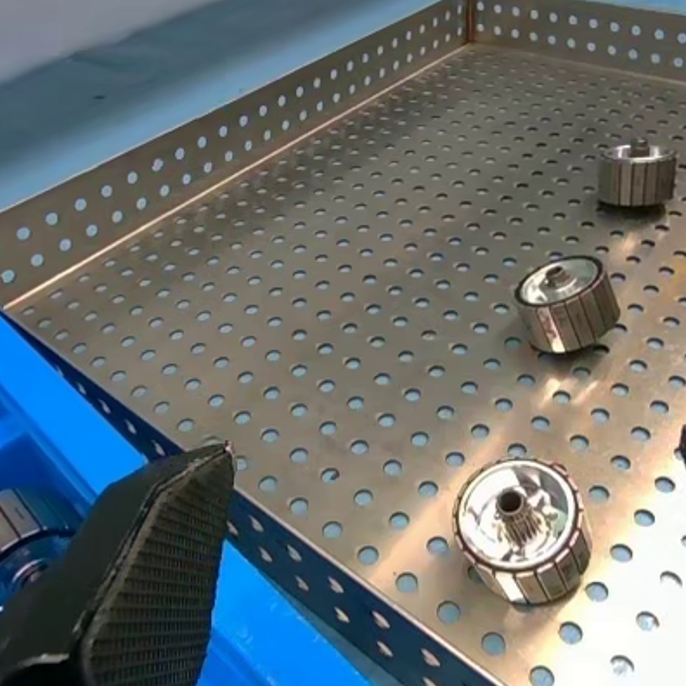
Operator: Which is farther out, the metal roller @ column 567, row 300 or the grey perforated steel tray?
Robot: the grey perforated steel tray
Operator: Roughly how far is the grey perforated steel tray @ column 281, row 278 from the metal roller @ column 567, row 300 in the actual scene?
Robot: about 14.2 centimeters
Operator: Please work out how wide the metal roller @ column 567, row 300 is.
Robot: about 3.8 centimeters
